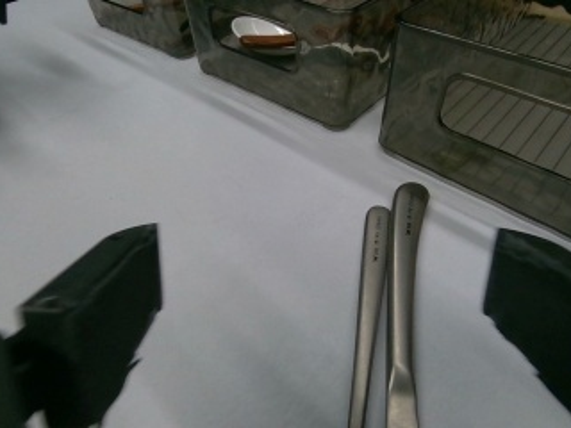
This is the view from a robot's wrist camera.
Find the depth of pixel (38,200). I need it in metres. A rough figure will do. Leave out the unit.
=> 0.23
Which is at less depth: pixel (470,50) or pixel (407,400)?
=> pixel (407,400)
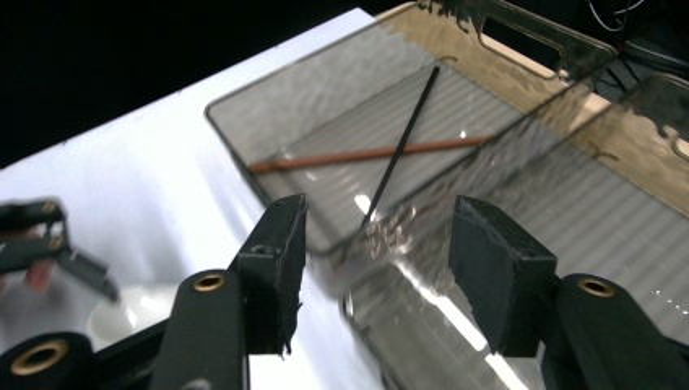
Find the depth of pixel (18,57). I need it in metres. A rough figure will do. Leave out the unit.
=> 0.40
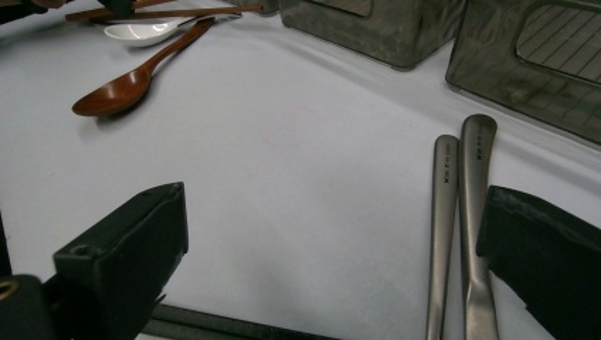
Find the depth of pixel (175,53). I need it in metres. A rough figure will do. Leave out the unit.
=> 0.30
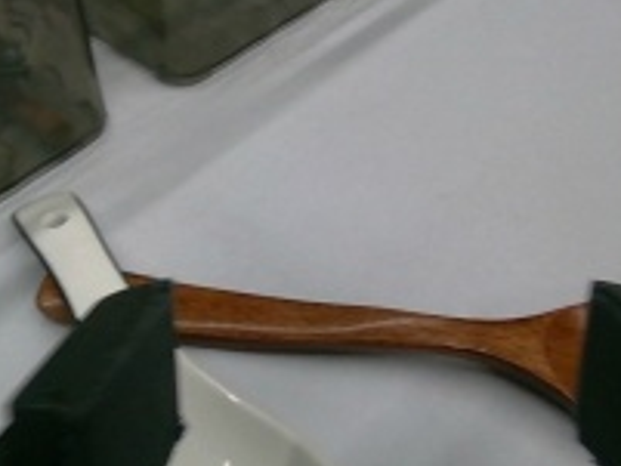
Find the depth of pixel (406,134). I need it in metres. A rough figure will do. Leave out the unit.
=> 0.22
